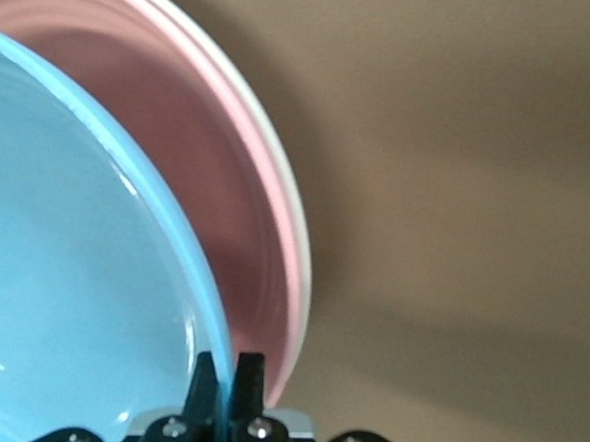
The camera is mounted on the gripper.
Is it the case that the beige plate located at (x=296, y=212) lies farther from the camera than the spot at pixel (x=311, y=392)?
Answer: No.
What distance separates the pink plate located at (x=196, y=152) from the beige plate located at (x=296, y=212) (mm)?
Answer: Approximately 39 millimeters.
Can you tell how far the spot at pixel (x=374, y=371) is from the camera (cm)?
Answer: Depth: 20.9 centimeters.
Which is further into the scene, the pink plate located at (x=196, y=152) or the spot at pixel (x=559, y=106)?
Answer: My answer is the pink plate located at (x=196, y=152).
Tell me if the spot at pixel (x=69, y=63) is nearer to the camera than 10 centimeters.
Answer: No.
